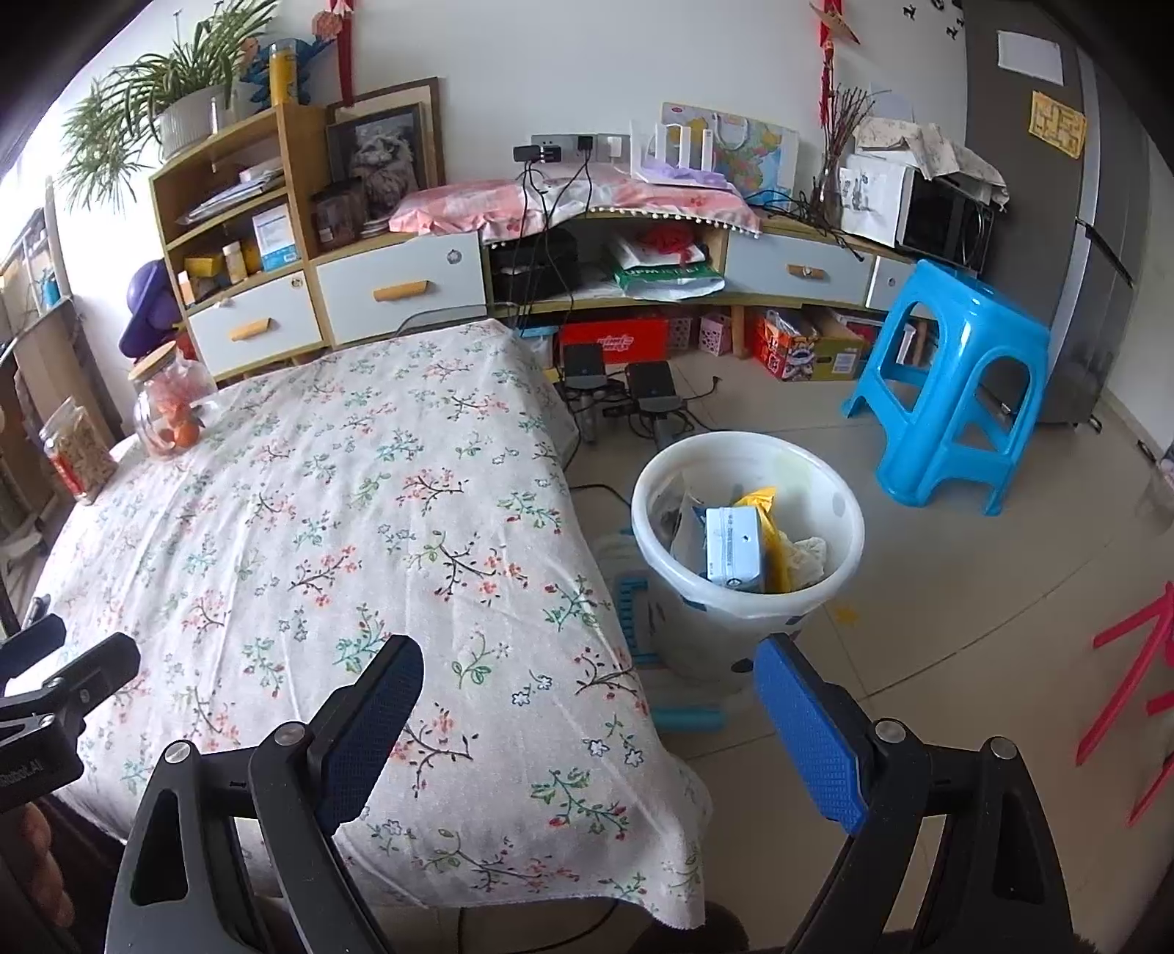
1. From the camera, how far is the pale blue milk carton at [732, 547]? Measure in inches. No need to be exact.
Around 11 in.
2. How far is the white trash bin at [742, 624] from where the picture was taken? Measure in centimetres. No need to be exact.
Approximately 30 cm.
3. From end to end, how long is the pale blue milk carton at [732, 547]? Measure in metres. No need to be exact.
Roughly 0.06 m at its longest.
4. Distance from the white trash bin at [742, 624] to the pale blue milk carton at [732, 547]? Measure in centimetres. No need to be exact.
I'd say 6 cm.
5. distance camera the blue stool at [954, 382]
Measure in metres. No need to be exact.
It's 0.61 m away.
